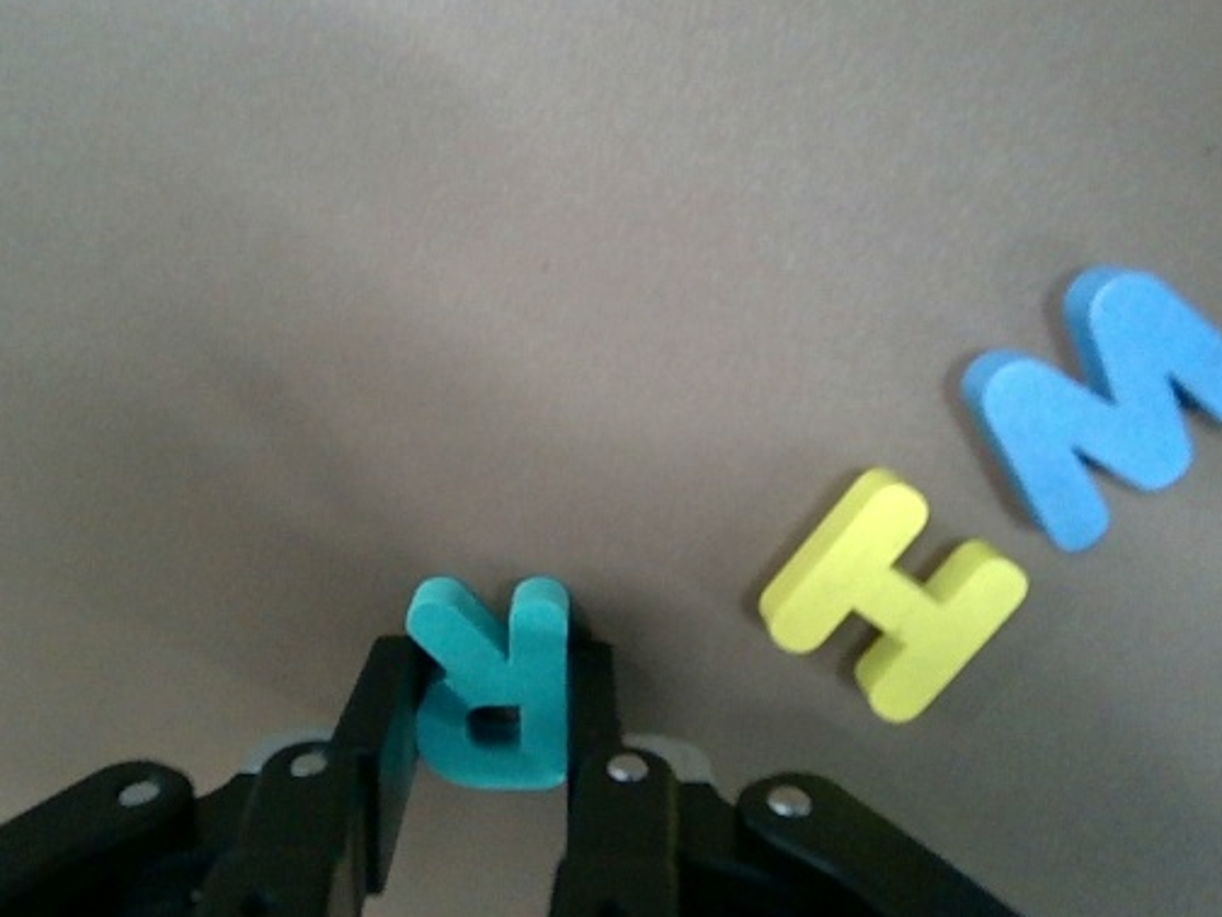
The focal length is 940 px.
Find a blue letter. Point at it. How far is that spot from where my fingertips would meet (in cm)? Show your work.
Where the fingertips would meet: pixel (491, 725), depth ~ 16.4 cm
Blue letter: pixel (1150, 348), depth ~ 13.7 cm
Forward = object depth - fingertip depth = 13.7 - 16.4 = -2.7 cm
Right of the fingertips ~ 9.8 cm
Down from the fingertips ~ -6.5 cm
Total distance = sqrt(forward**2 + right**2 + down**2) = sqrt((-2.7)**2 + 9.8**2 + (-6.5)**2) = 12.1 cm
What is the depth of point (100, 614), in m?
0.156
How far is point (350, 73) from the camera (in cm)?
13.8
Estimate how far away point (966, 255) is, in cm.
14.1
